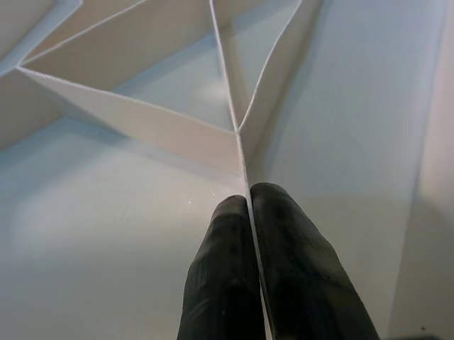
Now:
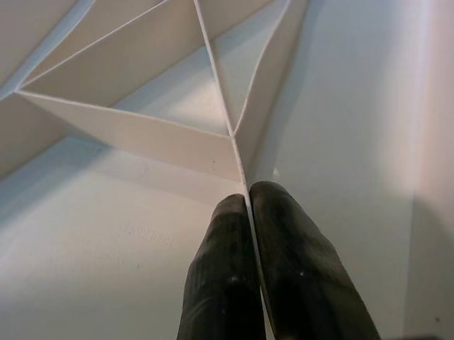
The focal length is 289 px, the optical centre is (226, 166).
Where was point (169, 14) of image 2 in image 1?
out of view
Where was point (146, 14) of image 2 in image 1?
out of view
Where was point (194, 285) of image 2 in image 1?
on the gripper
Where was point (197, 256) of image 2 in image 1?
on the gripper
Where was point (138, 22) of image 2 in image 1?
out of view
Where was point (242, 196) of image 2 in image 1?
moved
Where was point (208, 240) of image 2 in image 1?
on the gripper
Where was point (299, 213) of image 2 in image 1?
on the gripper
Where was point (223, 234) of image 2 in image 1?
on the gripper
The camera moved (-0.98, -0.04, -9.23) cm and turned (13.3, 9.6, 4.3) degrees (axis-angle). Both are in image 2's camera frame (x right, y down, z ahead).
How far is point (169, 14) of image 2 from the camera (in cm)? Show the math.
In image 1: out of view, so can't triangulate
Depth by eye ≈ 16.3 cm
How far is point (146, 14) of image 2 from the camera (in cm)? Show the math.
In image 1: out of view, so can't triangulate
Depth by eye ≈ 15.5 cm
